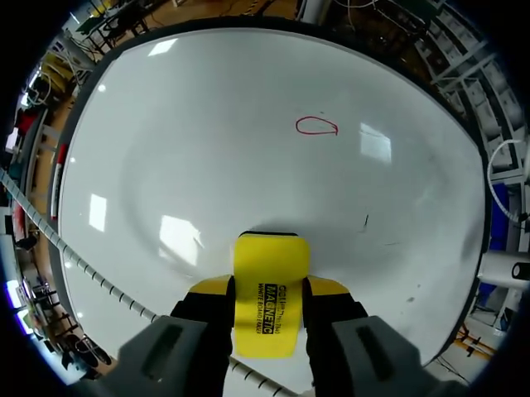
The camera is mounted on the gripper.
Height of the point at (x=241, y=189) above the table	0.0 centimeters
